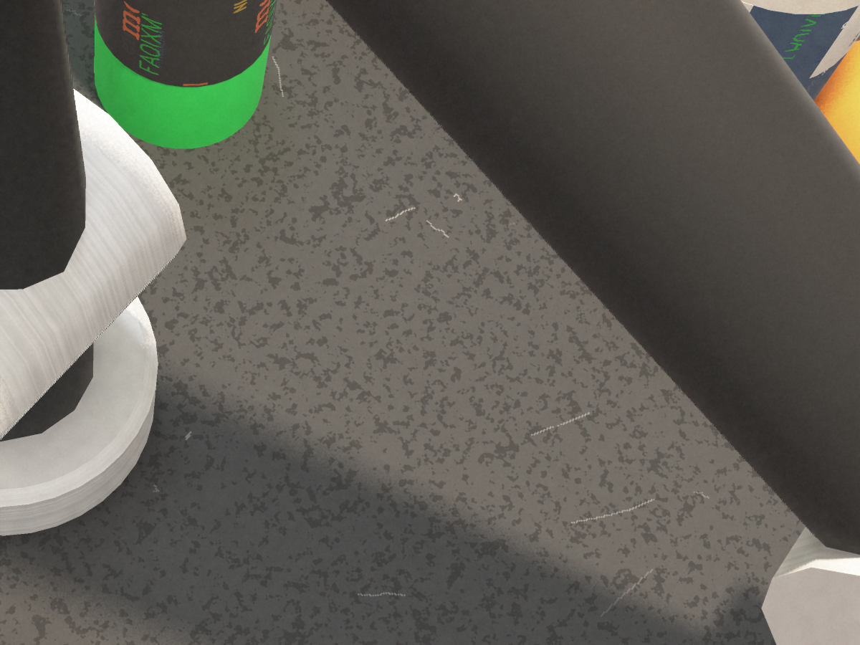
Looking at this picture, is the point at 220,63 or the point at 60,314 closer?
the point at 60,314

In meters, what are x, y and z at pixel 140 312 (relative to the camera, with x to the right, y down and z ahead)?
(-0.091, -0.003, 0.536)

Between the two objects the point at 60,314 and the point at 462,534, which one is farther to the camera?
the point at 462,534

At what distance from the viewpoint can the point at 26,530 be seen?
0.527 metres

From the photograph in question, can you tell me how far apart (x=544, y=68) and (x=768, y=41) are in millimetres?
54

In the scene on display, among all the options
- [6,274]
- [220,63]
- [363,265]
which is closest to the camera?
[6,274]

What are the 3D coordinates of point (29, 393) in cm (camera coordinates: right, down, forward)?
(-10.4, 1.8, 44.2)

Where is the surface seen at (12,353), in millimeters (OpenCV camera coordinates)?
(-105, 8, 429)

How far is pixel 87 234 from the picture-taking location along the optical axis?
0.439m

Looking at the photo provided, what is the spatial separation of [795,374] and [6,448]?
27.5 centimetres

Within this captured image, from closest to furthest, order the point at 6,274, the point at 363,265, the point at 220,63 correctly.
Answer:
1. the point at 6,274
2. the point at 220,63
3. the point at 363,265

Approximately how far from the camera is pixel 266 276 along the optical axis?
587mm

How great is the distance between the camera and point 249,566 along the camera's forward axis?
542mm

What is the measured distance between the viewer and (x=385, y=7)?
10.47 inches

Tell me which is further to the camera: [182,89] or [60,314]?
[182,89]

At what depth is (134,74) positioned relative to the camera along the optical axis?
1.861 feet

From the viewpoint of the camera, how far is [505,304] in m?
0.599

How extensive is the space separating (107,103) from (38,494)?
15.7 centimetres

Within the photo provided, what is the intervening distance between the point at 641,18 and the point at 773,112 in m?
0.035

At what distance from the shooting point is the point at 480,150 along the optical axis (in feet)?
0.952

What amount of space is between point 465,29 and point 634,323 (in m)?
0.076

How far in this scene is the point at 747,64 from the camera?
0.948ft

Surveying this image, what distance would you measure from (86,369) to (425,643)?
0.138 metres
